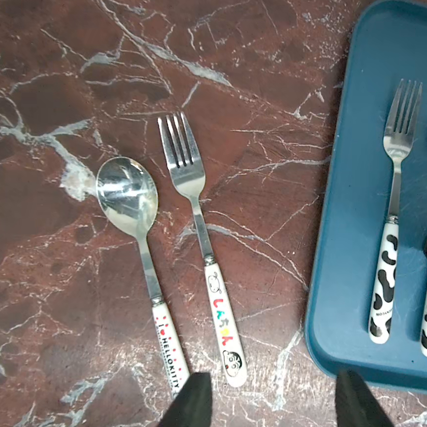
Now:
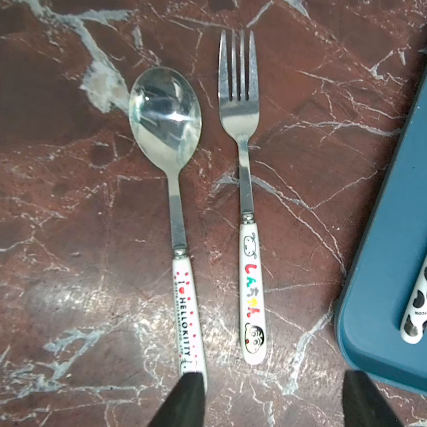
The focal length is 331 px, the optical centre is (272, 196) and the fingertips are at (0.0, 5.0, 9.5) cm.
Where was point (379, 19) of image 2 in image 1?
[293, 71]
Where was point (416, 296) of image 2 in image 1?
[375, 299]
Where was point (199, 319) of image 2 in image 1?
[183, 354]
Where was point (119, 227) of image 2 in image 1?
[106, 289]
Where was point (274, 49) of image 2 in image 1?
[207, 118]
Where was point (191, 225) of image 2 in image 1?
[165, 276]
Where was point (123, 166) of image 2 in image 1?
[102, 239]
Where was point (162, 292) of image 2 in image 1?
[149, 337]
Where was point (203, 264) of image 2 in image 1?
[180, 306]
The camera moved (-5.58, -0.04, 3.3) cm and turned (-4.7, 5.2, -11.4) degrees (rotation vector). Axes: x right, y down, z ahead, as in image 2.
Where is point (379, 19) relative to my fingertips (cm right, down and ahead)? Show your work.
Same point in image 1: (293, 71)
Lens distortion: small
With the camera's turn undone = (293, 71) rotated by (4.7, -5.2, 11.4) degrees = (291, 44)
Shift in x = 291 - 379 = -88 px
Pixels from centre = 291 - 272 = 19 px
Depth = (focal length * move right - pixels from centre * move ahead) / shift = (331 * (-5.58) - 19 * 3.3) / (-88) = (-1846.98 - 62.7) / (-88) = -1909.68 / (-88) = 21.7 cm
Right of the camera ≈ 7.0 cm
Down from the camera ≈ -10.9 cm
From the fingertips = (right, down, depth) - fingertips = (7.0, -10.9, 21.7) - (0.0, 5.0, 9.5) = (7.0, -15.9, 12.2) cm
Between the fingers? no
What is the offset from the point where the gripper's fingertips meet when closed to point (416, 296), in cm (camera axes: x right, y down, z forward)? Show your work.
Same point in image 1: (375, 299)
Lens distortion: small
With the camera's turn undone = (375, 299) rotated by (4.7, -5.2, 11.4) degrees = (322, 283)
Shift in x = 322 - 416 = -94 px
Pixels from centre = 322 - 272 = 50 px
Depth = (focal length * move right - pixels from centre * move ahead) / shift = (331 * (-5.58) - 50 * 3.3) / (-94) = (-1846.98 - 165) / (-94) = -2011.98 / (-94) = 21.4 cm
Right of the camera ≈ 9.4 cm
Down from the camera ≈ 6.0 cm
From the fingertips = (right, down, depth) - fingertips = (9.4, 6.0, 21.4) - (0.0, 5.0, 9.5) = (9.4, 1.0, 11.9) cm
Between the fingers? no
